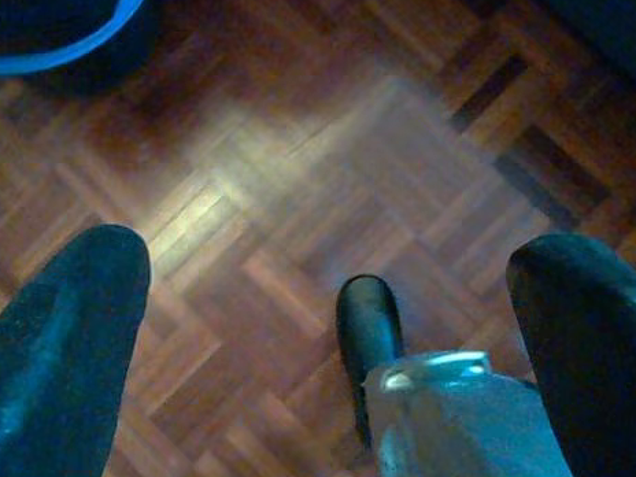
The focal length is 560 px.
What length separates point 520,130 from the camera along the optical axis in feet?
2.230

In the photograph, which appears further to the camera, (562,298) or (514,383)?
(514,383)

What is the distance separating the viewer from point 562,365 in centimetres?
8.7

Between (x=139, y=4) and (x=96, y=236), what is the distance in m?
0.469

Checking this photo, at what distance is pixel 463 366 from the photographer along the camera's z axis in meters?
0.305

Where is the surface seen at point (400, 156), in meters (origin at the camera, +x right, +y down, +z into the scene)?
(0.098, -0.098, 0.673)

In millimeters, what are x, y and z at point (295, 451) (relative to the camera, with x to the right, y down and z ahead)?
(-28, 247, 643)

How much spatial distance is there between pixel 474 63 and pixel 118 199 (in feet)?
1.529

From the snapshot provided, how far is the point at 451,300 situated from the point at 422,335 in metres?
0.053

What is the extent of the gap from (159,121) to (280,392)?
1.169 feet

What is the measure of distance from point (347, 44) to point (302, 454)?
492 millimetres

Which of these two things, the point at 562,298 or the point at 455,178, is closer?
the point at 562,298

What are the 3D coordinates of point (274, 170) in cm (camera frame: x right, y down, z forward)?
(-5.4, -8.2, 66.7)

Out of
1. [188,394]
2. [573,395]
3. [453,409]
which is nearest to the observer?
[573,395]

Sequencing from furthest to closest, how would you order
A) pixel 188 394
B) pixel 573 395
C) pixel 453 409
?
pixel 188 394 → pixel 453 409 → pixel 573 395

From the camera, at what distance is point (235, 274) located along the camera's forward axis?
65.5 cm

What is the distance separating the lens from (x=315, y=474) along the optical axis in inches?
25.29

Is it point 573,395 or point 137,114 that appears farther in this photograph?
point 137,114

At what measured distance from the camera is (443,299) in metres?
0.661

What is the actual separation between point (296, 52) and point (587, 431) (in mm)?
650

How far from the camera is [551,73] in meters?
0.686

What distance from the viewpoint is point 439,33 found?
0.684 meters

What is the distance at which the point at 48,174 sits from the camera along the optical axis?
25.78 inches
